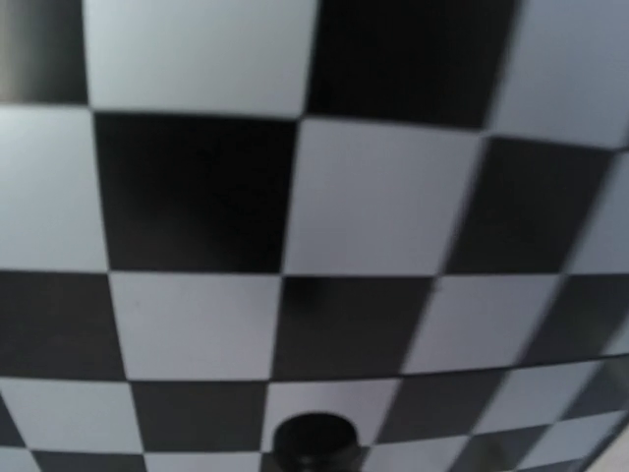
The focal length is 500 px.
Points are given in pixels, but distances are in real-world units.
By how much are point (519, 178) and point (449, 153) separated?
0.053 ft

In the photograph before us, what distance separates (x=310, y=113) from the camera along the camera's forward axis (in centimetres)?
7.6

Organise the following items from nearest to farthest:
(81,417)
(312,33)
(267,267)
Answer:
1. (312,33)
2. (267,267)
3. (81,417)

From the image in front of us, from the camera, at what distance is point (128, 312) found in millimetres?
94

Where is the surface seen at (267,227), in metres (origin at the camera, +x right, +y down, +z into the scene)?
(-0.007, -0.002, 0.087)

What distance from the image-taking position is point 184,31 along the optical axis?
66 mm

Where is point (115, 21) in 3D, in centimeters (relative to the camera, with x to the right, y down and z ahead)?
(-2.7, -3.0, 6.3)

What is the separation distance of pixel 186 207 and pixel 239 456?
0.268 ft

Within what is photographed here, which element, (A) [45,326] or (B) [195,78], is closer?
(B) [195,78]

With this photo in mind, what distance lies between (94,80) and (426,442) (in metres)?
0.13

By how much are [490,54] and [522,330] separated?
0.230 ft

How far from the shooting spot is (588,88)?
0.262ft

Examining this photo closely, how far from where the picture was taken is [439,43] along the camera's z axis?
72mm

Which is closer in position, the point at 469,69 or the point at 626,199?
the point at 469,69

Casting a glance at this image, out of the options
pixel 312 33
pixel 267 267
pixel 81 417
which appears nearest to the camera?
pixel 312 33

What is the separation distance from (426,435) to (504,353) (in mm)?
37

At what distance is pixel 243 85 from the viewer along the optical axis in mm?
72

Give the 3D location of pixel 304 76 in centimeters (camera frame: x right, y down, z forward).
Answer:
(-0.1, -2.4, 7.2)

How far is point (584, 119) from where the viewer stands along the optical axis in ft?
0.27

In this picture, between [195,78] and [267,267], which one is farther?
[267,267]

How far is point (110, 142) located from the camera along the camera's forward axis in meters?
0.07

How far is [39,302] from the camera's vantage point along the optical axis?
89mm
